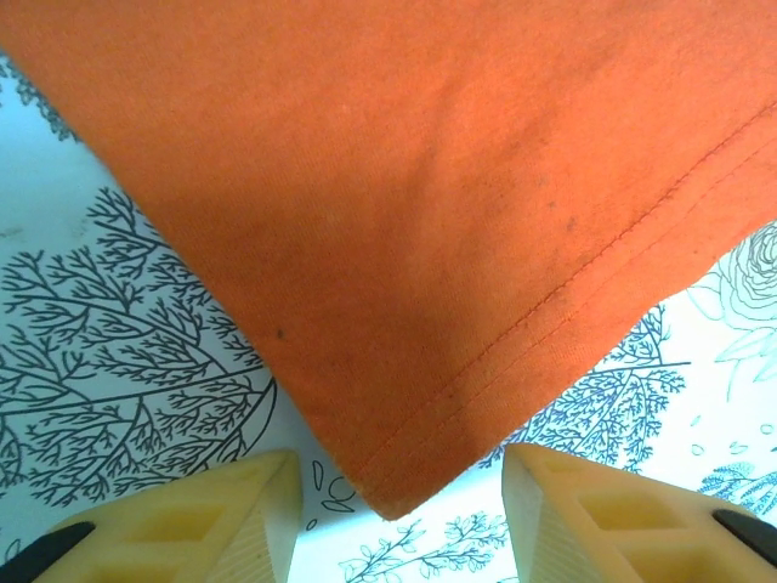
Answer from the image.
**What vertical offset, in the gripper frame, lies between the floral table cover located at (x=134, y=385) and the gripper's approach axis? Answer in a sentence.**
The vertical component of the floral table cover's offset from the gripper axis, in the wrist image, is 0.023 metres up.

**The gripper needs to line up with the orange cloth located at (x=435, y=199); what side-to-side move does that take? Answer in a sentence.**
The side offset from the fingertips to the orange cloth works out to 0.006 metres right.

**Is the floral table cover rightward of where the gripper currently is? Yes or no?**
No

**For the gripper to line up with the orange cloth, what vertical move in the tool frame is needed? Answer in a sentence.**
In the end effector frame, the vertical misalignment between the approach axis and the orange cloth is 0.050 metres up.

**Along the approach vector, what's the offset from the TCP to the orange cloth? Answer in a sentence.**
The gripper's remaining advance to be level with the orange cloth is 0.014 metres.

**Could you estimate how far the floral table cover is from the camera? Answer in a sentence.**
The floral table cover sits 0.080 metres from the camera.

